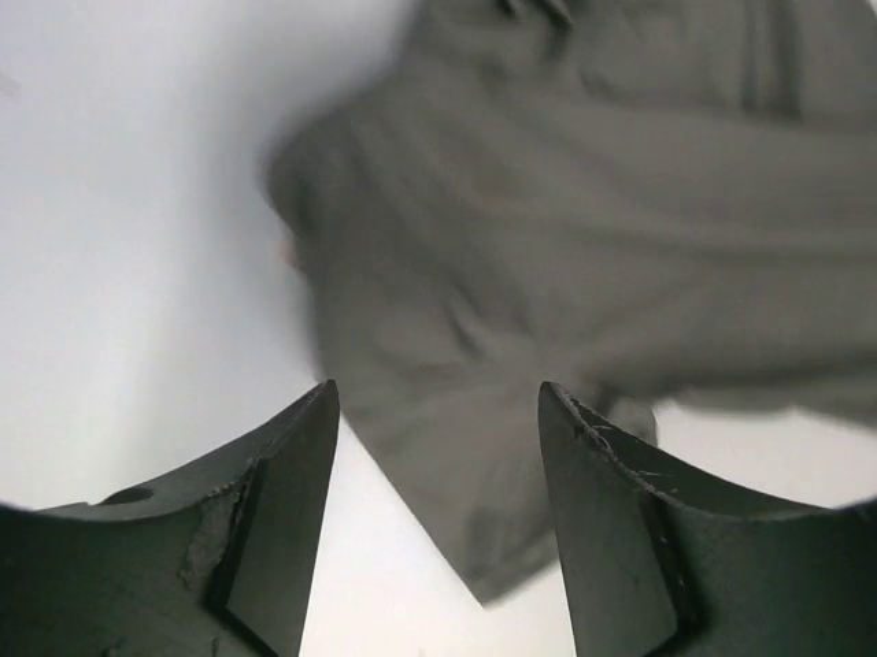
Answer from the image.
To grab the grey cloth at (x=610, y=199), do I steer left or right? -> Right.
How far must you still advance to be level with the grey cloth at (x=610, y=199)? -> 5.4 in.
